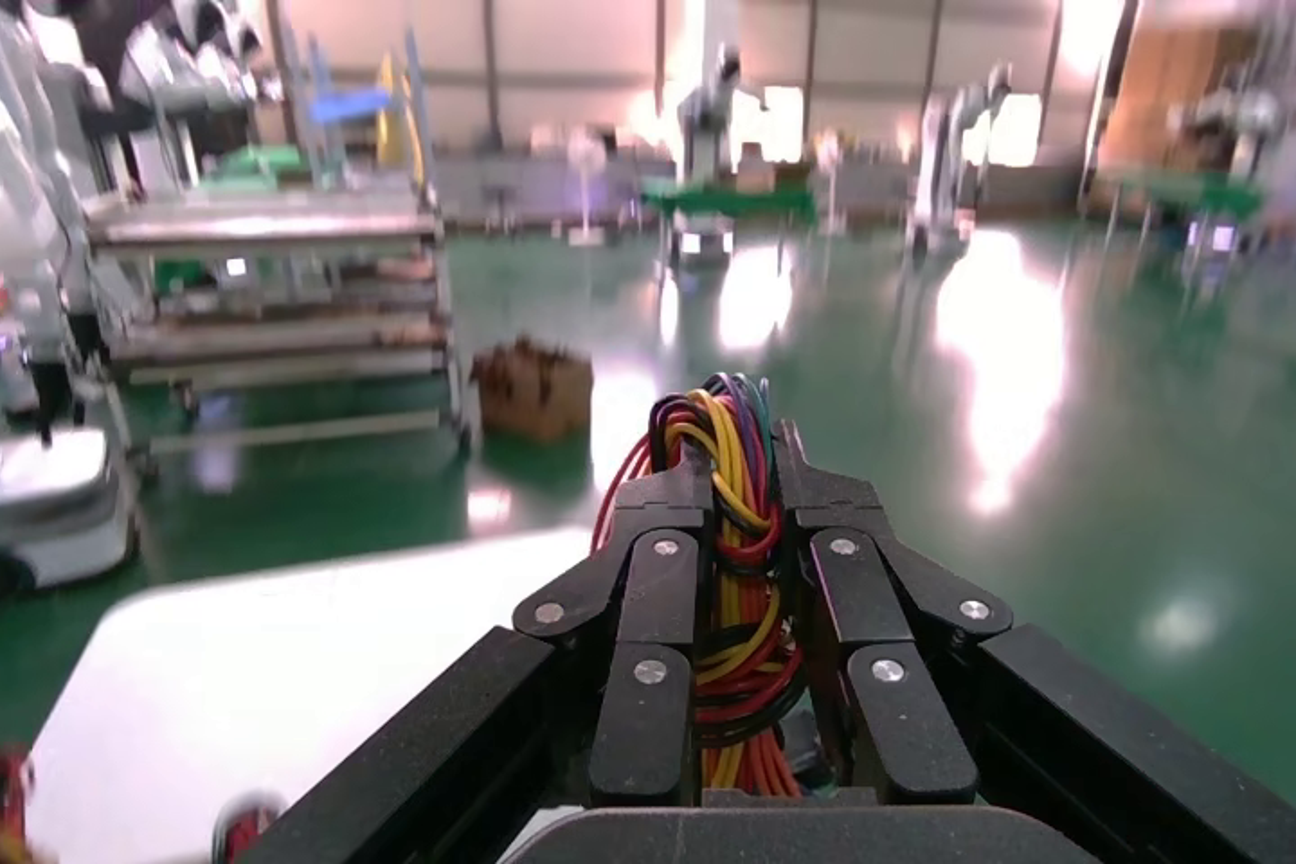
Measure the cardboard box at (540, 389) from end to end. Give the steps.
True span ~ 44.4 cm
Opposite edges: (478, 384), (591, 394)
Apparent span = sqrt((591 - 478)**2 + (394 - 384)**2) = 113 px
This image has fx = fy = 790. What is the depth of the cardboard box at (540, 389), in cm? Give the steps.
Distance from the camera = focal length * true span / apparent span = 790 * 44.4 / 113 = 310.4 cm
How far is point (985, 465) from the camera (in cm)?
312.4
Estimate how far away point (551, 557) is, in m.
1.010
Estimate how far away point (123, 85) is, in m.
3.345
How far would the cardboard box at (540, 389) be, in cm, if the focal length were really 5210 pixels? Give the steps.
Distance from the camera = focal length * true span / apparent span = 5210 * 44.4 / 113 = 2047.1 cm
